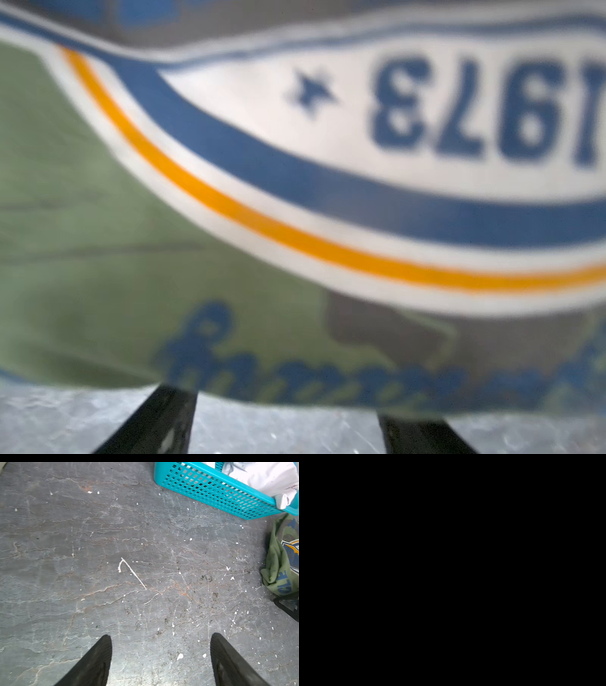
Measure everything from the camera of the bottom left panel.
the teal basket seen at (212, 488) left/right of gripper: Right.
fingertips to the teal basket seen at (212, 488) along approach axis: 10.2 inches.
